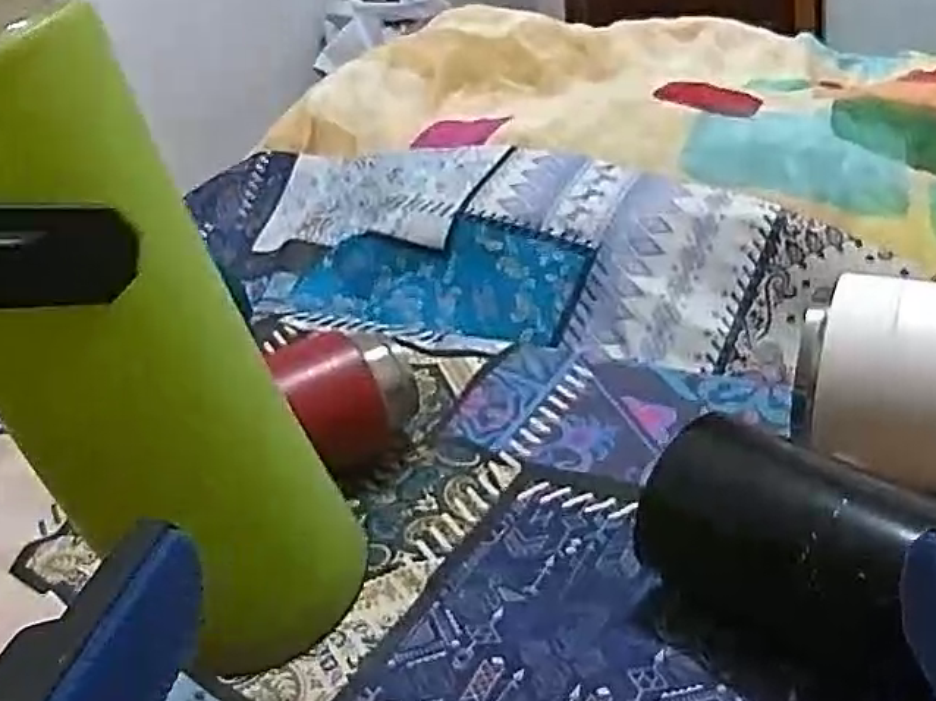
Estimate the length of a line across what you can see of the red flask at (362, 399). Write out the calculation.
Actual size: about 6.3 cm
Opposite edges: (318, 330), (396, 452)
Apparent size = sqrt((396 - 318)^2 + (452 - 330)^2) = 145 px
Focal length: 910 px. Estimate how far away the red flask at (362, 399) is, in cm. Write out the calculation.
Distance = focal length * actual size / apparent size = 910 * 6.3 / 145 = 39.5 cm
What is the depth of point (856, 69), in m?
1.117
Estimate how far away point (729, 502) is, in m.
0.272
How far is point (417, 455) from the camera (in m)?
0.403
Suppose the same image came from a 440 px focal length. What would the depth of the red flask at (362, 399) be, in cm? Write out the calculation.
Distance = focal length * actual size / apparent size = 440 * 6.3 / 145 = 19.1 cm
